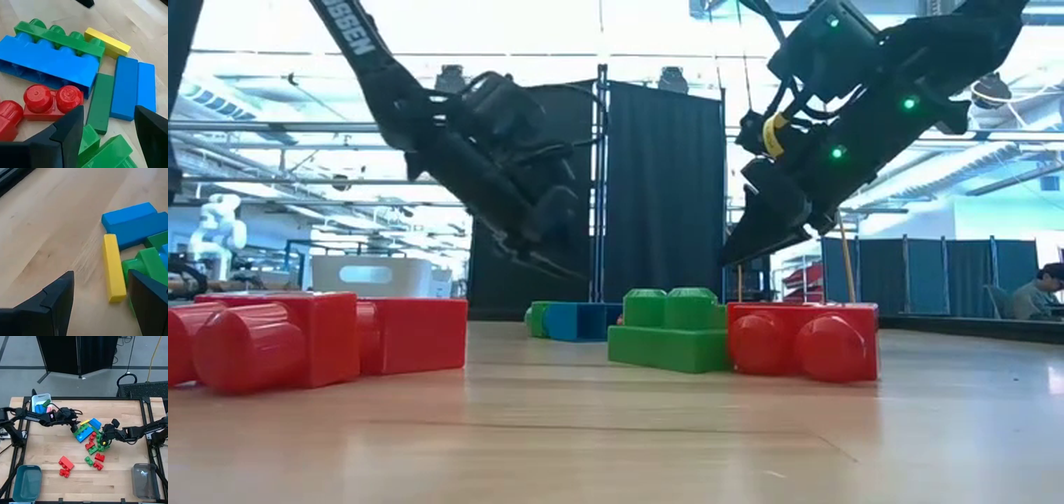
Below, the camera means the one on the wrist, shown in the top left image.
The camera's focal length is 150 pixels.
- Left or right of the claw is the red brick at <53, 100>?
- Left
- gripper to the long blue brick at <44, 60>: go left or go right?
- Left
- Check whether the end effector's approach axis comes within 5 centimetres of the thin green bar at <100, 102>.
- Yes
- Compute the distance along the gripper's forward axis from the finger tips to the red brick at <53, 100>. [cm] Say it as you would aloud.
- Five centimetres
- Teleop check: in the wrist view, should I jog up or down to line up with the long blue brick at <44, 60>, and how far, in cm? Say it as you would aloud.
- Two centimetres up
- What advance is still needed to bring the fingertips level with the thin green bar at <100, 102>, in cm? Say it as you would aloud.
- Six centimetres
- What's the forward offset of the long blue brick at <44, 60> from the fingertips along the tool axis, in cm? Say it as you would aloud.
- Eight centimetres
